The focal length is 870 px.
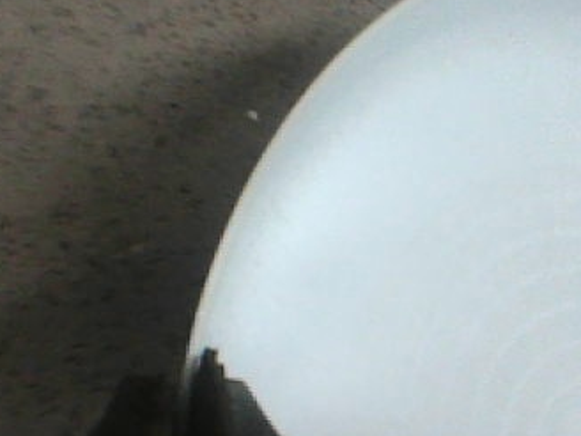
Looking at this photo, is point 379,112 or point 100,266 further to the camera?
point 100,266

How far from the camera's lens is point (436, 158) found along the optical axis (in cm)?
17.2

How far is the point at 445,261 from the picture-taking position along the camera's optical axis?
0.565 ft

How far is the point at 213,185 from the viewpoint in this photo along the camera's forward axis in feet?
0.723

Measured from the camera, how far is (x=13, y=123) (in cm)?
20.0

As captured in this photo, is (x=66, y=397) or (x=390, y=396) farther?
(x=66, y=397)

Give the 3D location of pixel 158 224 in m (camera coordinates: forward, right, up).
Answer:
(0.210, -0.032, -0.001)

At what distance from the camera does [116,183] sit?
0.207 metres

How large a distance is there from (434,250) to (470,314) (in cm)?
1.4

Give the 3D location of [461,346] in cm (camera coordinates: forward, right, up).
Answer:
(17.2, 3.3, -2.5)

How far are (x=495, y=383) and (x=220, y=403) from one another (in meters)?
0.081

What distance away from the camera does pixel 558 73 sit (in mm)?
183

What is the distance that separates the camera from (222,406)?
10.9 cm

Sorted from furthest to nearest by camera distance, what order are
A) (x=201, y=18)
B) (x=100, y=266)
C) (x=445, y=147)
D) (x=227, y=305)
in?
1. (x=201, y=18)
2. (x=100, y=266)
3. (x=445, y=147)
4. (x=227, y=305)

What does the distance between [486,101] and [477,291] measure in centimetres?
3.7

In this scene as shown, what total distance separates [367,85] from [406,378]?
0.180 ft

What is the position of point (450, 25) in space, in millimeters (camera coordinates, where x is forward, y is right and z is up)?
(170, 30, 36)

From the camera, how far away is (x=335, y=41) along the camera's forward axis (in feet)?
0.833

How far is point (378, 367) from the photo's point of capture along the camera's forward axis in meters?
0.164

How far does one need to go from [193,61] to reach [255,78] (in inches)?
0.72

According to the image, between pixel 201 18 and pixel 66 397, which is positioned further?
pixel 201 18

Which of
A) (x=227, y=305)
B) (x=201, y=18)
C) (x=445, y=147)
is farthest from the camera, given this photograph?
(x=201, y=18)
